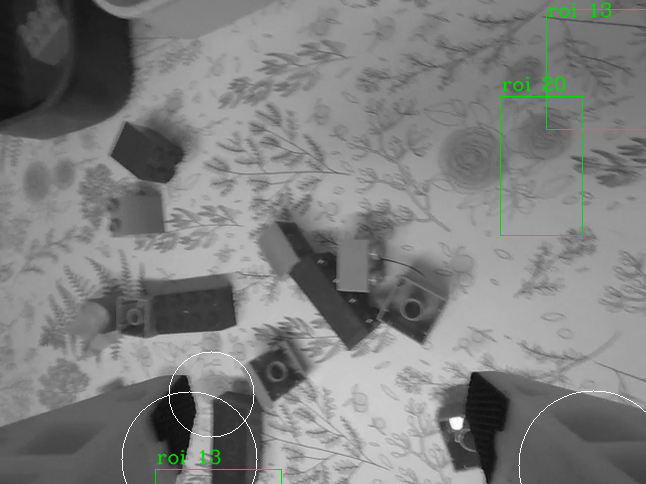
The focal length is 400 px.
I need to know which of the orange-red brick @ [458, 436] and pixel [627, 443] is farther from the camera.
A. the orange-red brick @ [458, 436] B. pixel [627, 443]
A
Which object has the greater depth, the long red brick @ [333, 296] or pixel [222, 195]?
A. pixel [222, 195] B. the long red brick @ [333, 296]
A
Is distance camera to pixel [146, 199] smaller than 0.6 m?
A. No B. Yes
B
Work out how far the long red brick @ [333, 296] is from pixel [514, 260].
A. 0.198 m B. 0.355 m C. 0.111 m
C
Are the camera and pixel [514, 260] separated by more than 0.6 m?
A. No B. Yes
A
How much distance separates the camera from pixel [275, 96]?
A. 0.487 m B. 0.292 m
B
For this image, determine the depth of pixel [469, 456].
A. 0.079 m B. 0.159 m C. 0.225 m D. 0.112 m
C
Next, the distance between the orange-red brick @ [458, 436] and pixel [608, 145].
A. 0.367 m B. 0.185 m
B
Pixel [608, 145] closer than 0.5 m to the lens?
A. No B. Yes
B
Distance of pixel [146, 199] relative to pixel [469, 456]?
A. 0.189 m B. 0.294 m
B
